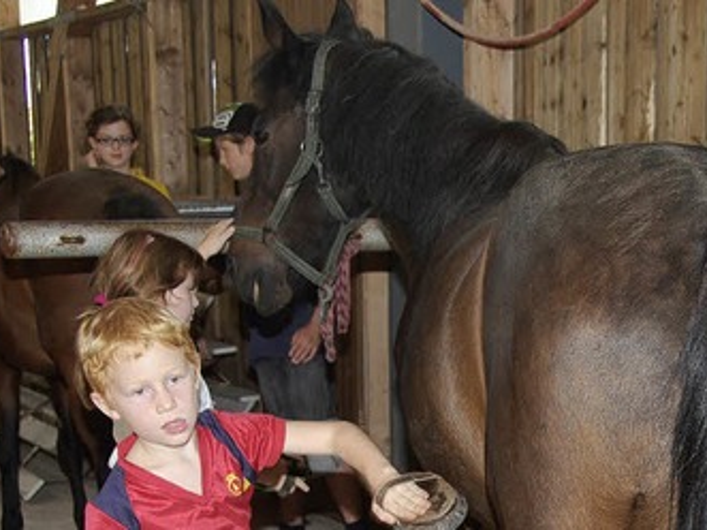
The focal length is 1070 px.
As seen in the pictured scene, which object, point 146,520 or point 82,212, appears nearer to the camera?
point 146,520

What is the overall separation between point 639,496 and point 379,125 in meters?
1.48

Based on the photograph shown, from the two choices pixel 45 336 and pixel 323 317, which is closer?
pixel 323 317

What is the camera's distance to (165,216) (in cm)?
405

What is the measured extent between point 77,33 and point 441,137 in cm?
619

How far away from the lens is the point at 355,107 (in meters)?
2.89

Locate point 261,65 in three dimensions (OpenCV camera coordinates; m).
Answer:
(-0.27, -0.59, 3.19)

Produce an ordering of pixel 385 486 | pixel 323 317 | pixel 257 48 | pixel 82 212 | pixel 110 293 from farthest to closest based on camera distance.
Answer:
pixel 257 48
pixel 82 212
pixel 323 317
pixel 110 293
pixel 385 486

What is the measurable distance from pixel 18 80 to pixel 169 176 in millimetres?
3378

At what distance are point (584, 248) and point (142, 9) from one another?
6.13 m

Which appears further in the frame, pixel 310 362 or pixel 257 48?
pixel 257 48

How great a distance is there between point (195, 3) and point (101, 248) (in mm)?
3996

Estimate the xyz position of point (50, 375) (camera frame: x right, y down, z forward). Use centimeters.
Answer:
(-124, 45, 454)

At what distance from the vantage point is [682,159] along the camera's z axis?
180 centimetres

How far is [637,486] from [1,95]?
9212 mm

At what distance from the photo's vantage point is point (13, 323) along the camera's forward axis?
14.7 feet

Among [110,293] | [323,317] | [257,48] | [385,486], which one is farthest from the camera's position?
[257,48]

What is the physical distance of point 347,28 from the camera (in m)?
3.16

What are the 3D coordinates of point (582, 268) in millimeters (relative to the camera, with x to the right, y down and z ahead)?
(365, 5, 1689)

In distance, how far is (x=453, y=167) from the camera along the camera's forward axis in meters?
2.61

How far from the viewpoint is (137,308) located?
188cm

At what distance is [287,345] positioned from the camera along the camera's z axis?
451cm

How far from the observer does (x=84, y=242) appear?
10.8 feet
